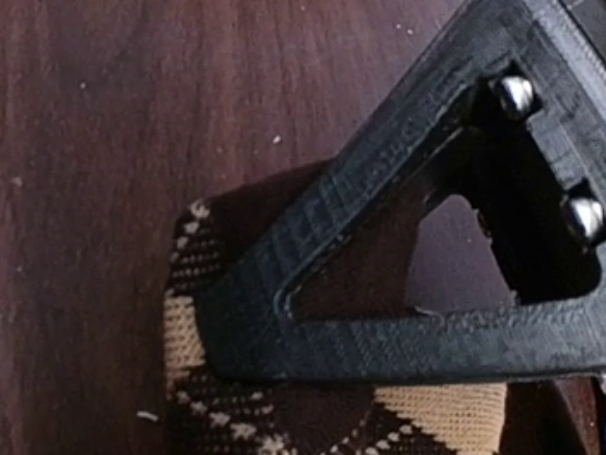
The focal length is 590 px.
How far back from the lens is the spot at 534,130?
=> About 3.2 inches.
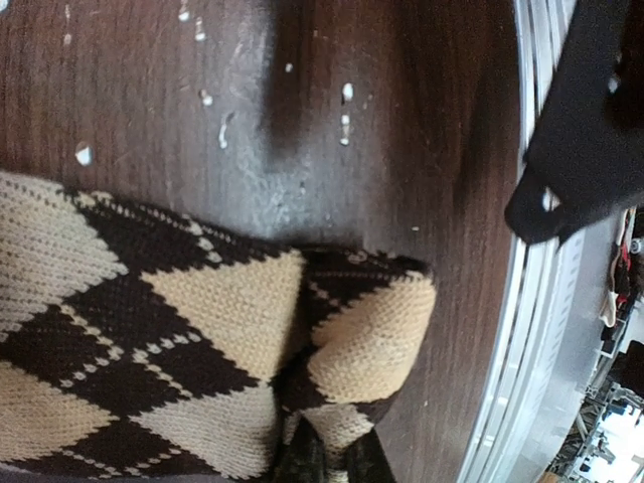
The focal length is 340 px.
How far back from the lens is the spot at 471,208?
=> About 4.9 inches.
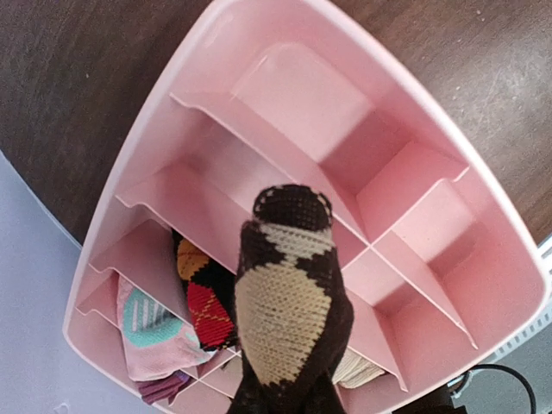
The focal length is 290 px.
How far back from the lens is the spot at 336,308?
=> About 2.9 inches.
